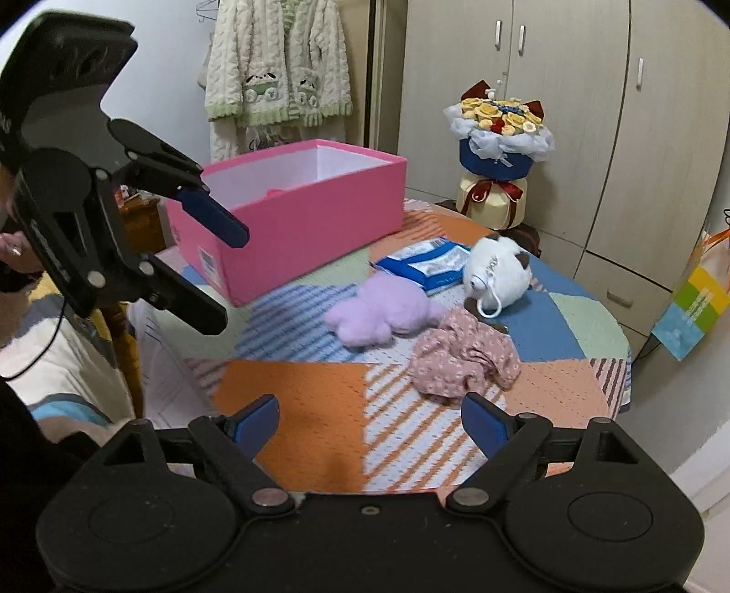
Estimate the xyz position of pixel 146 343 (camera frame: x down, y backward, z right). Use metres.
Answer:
(0.022, -0.295, -0.228)

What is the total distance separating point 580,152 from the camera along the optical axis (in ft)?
2.47

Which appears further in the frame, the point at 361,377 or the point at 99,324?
the point at 99,324

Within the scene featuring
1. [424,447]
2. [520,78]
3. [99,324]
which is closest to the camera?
[424,447]

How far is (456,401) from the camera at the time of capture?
273 mm

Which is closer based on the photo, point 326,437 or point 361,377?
point 326,437

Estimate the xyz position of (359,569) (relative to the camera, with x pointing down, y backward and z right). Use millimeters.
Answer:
(36, -40, -1)

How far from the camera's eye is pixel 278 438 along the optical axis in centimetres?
23.9

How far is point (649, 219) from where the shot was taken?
71.0 centimetres

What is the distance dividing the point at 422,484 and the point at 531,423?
0.15m

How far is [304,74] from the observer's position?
98.7cm

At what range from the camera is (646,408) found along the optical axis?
2.177 ft

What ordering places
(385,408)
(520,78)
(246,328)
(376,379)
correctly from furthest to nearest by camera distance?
(520,78)
(246,328)
(376,379)
(385,408)

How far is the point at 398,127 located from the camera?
1095mm

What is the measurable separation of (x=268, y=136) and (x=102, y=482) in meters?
1.79

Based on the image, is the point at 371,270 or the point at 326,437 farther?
the point at 371,270

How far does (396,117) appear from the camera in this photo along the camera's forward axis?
1.06 meters

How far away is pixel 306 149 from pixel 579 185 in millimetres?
788

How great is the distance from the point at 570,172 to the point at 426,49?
0.60 meters

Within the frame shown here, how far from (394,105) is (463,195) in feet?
1.66

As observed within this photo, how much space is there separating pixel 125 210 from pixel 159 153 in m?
1.20

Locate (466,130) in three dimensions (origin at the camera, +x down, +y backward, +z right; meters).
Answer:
(-0.450, -0.683, 0.228)

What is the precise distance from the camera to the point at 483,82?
2.318 feet
